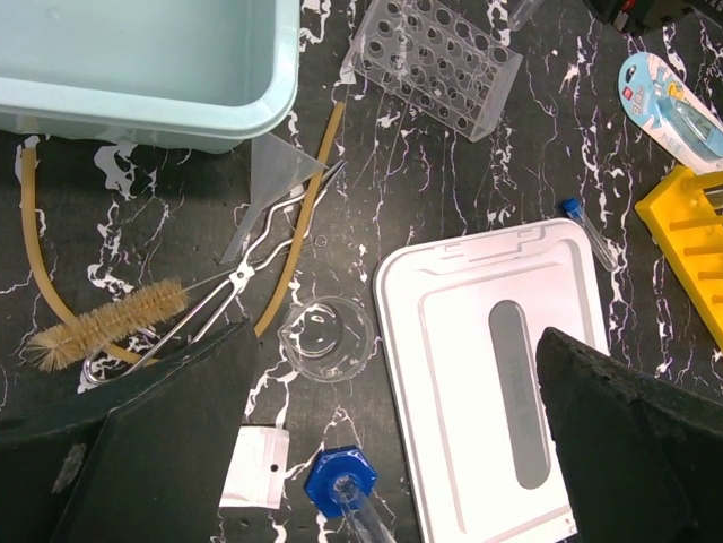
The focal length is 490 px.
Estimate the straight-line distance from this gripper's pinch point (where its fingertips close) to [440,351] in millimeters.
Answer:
264

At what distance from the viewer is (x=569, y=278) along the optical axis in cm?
44.1

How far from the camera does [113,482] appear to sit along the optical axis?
80mm

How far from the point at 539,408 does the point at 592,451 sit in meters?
0.351

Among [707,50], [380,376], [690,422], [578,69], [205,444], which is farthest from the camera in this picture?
[707,50]

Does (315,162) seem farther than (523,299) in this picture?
No

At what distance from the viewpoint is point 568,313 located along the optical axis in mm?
438

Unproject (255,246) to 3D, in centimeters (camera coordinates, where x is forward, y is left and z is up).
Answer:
(37.6, 7.9, 1.9)

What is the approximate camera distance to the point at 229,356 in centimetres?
13.2

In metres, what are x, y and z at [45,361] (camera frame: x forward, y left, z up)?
(0.317, 0.196, -0.056)

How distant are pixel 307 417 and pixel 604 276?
0.313 m

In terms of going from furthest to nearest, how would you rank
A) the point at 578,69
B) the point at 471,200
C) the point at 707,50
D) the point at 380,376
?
the point at 707,50
the point at 578,69
the point at 471,200
the point at 380,376

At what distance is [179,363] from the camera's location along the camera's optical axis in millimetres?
111

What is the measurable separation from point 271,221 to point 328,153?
0.234ft

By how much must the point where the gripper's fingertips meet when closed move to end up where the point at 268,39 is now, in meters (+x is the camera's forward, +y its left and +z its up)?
(0.108, 0.057, 0.139)

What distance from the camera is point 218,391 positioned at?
123mm

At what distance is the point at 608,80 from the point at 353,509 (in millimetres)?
461

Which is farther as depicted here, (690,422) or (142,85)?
(142,85)

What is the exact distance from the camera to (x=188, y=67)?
36.4 cm

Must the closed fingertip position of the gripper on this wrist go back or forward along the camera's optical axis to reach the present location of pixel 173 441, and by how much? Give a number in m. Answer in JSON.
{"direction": "back", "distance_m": 0.049}

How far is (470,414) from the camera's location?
0.408m

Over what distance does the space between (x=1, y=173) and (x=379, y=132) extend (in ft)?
0.872

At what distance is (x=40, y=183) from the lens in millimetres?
344

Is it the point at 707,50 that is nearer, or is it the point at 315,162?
the point at 315,162

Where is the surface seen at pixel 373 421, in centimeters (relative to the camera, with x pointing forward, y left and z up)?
(40.0, -1.1, -12.3)

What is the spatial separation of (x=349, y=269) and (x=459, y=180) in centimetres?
12.7

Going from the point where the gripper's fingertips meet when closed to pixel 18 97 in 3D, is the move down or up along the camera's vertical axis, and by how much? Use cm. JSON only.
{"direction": "up", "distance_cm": 9.1}
